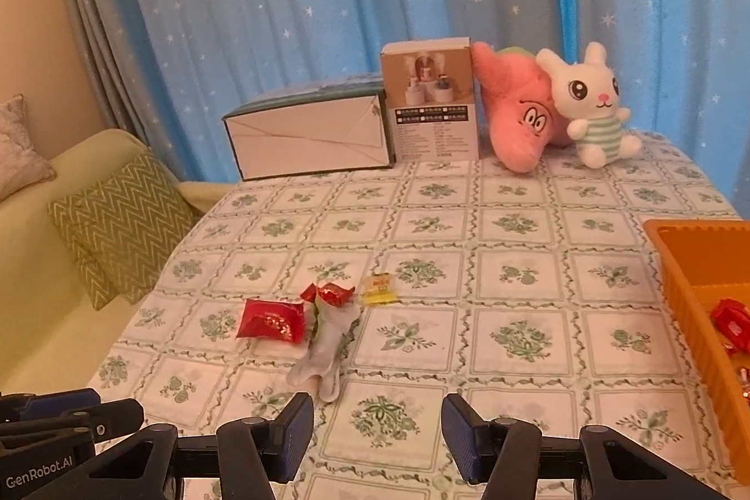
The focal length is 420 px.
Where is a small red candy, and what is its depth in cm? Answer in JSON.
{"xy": [335, 294], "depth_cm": 40.3}
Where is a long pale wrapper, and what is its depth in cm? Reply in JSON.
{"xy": [327, 352], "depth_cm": 34.7}
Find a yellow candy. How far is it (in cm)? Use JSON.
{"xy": [379, 289], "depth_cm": 40.7}
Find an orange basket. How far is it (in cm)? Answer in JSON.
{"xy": [683, 296], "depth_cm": 26.2}
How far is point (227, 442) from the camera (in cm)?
8.4
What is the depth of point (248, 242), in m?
0.534
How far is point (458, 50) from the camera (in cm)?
50.8
